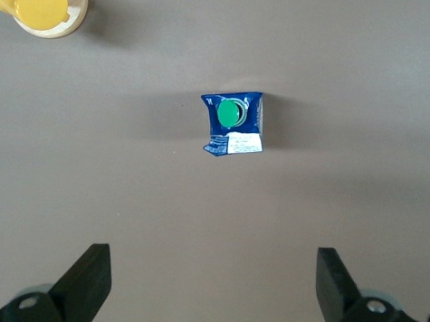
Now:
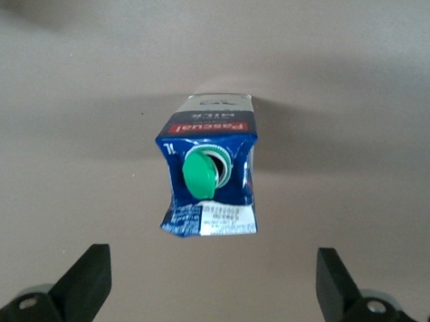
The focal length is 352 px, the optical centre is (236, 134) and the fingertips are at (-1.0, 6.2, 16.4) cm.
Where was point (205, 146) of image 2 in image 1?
[231, 99]
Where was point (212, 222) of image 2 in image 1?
[235, 145]
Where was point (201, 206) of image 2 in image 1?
[228, 137]
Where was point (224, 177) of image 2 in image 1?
[241, 118]
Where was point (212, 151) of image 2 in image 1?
[235, 101]
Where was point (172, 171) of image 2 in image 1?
[211, 114]
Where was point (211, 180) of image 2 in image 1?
[234, 115]
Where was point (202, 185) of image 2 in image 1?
[229, 118]
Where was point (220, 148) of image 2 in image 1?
[240, 100]
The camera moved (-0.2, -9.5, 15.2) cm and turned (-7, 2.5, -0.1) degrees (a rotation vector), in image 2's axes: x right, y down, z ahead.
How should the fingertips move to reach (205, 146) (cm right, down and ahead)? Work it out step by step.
Same point in image 1: (231, 99)
Lens distortion: small
With the camera's turn undone = (231, 99) rotated by (7, -2.5, 0.1) degrees = (215, 55)
Parallax in y = 55 - 146 = -91 px
Pixels from centre = 55 - 134 = -79 px
Depth = (focal length * move down - pixels from centre * move ahead) / parallax = (352 * (-9.5) - (-79) * 15.2) / (-91) = (-3344 - (-1200.8)) / (-91) = -2143.2 / (-91) = 23.6 cm
Right of the camera = (x - centre x) * depth / focal length = (205 - 236) * 23.6 / 352 = -2.1 cm
Down from the camera = (y - centre y) * depth / focal length = (146 - 134) * 23.6 / 352 = 0.8 cm
Offset = (right, down, depth) - fingertips = (-2.1, 0.8, 23.6) - (-1.0, 6.2, 16.4) = (-1.1, -5.4, 7.2) cm
Between the fingers? no
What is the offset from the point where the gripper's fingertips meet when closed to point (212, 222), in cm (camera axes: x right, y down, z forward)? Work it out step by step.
Same point in image 1: (235, 145)
Lens distortion: small
With the camera's turn undone = (235, 145) rotated by (7, -2.5, 0.1) degrees = (220, 102)
Parallax in y = 102 - 222 = -120 px
Pixels from centre = 102 - 134 = -32 px
Depth = (focal length * move down - pixels from centre * move ahead) / parallax = (352 * (-9.5) - (-32) * 15.2) / (-120) = (-3344 - (-486.4)) / (-120) = -2857.6 / (-120) = 23.8 cm
Right of the camera = (x - centre x) * depth / focal length = (212 - 236) * 23.8 / 352 = -1.6 cm
Down from the camera = (y - centre y) * depth / focal length = (222 - 134) * 23.8 / 352 = 6.0 cm
Offset = (right, down, depth) - fingertips = (-1.6, 6.0, 23.8) - (-1.0, 6.2, 16.4) = (-0.6, -0.2, 7.4) cm
Between the fingers? no
